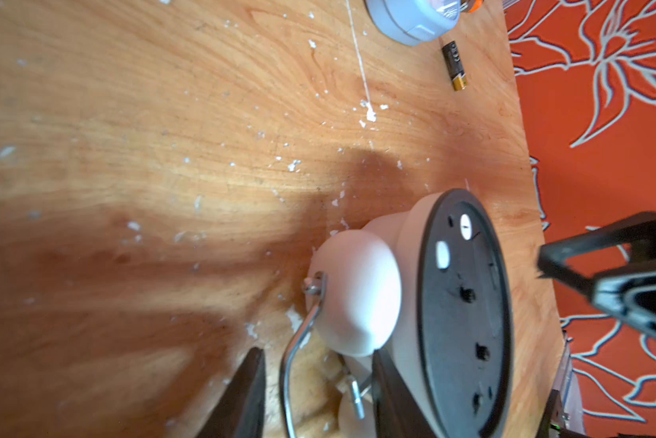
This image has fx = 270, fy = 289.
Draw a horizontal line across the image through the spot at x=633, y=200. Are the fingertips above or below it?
Below.
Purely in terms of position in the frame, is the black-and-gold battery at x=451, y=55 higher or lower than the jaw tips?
Higher.
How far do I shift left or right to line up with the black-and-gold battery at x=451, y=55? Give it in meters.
Right by 0.141 m.
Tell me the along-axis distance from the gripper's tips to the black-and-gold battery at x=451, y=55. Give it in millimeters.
277 mm.
